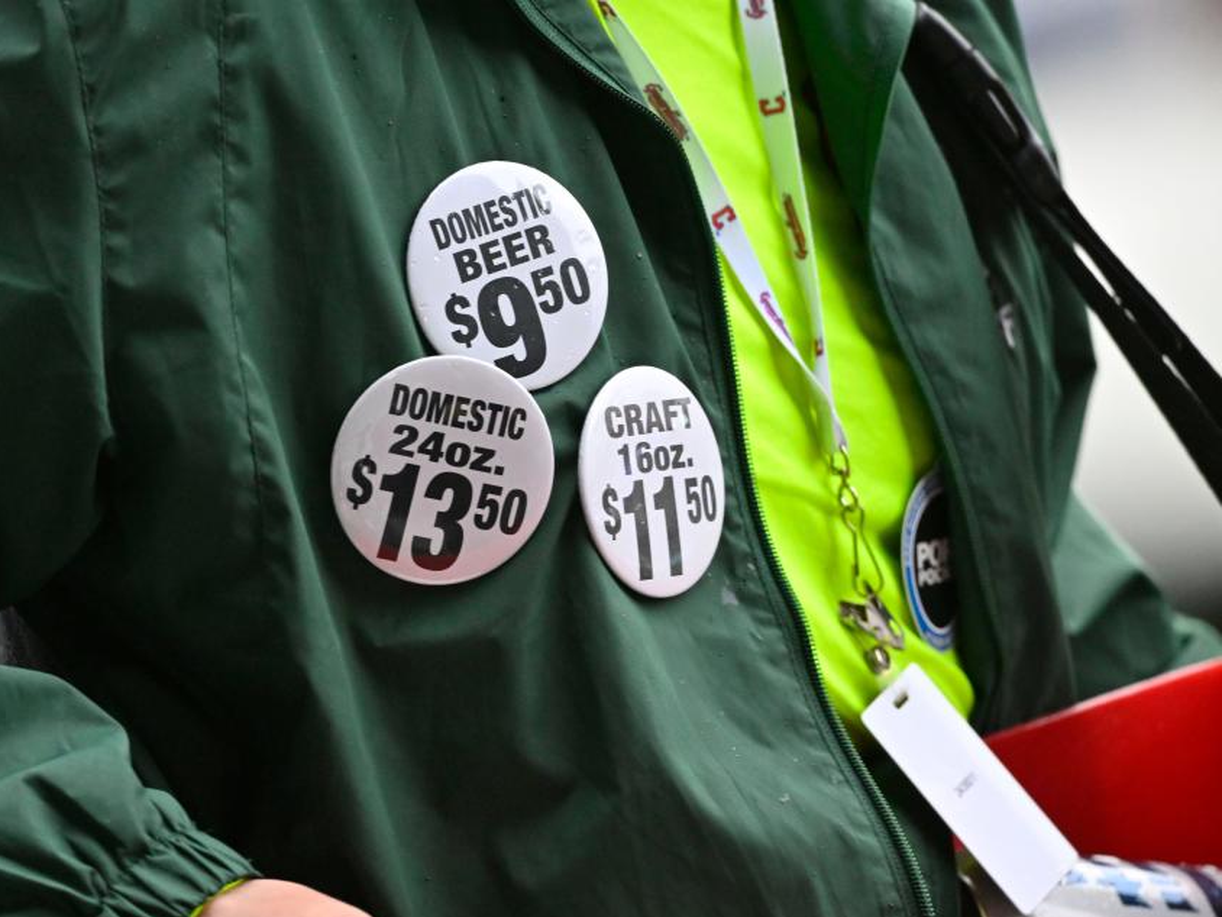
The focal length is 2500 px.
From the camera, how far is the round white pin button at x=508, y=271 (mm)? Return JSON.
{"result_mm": 780}
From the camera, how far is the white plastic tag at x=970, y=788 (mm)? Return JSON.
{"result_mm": 869}
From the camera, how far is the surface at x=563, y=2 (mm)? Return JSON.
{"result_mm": 800}
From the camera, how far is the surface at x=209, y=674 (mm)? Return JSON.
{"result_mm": 748}
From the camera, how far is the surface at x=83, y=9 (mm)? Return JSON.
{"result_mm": 724}
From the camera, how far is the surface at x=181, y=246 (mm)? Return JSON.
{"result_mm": 728}
